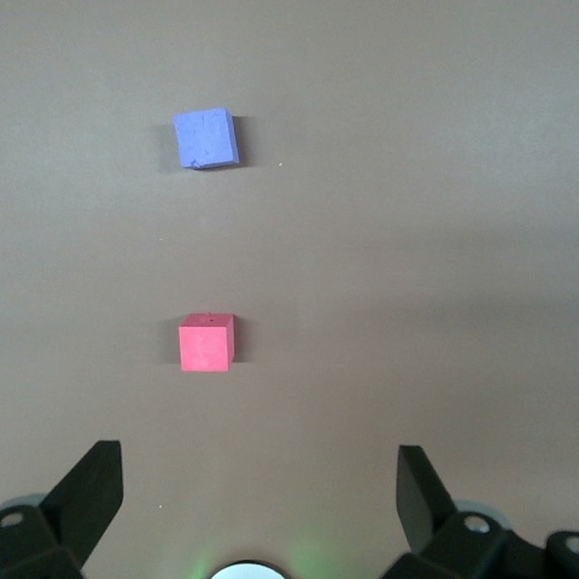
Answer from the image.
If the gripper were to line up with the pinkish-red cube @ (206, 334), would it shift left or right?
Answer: Horizontally, the pinkish-red cube @ (206, 334) is offset from the gripper to the left.
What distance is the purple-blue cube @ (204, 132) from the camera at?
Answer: The scene depth at the purple-blue cube @ (204, 132) is 52.9 cm.
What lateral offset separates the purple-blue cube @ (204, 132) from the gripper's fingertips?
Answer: To be in line with the purple-blue cube @ (204, 132), the fingertips should slide 8.7 cm to the left.
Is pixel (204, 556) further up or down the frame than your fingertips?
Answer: In the frame, pixel (204, 556) appears further down.
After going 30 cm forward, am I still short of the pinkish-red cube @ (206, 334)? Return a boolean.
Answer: true
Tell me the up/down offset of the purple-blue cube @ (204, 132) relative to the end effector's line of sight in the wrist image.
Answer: The vertical component of the purple-blue cube @ (204, 132)'s offset from the gripper axis, in the wrist image, is 21.4 cm up.
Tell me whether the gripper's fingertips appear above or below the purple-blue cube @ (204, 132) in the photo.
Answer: In the photo, the gripper's fingertips are below the purple-blue cube @ (204, 132).
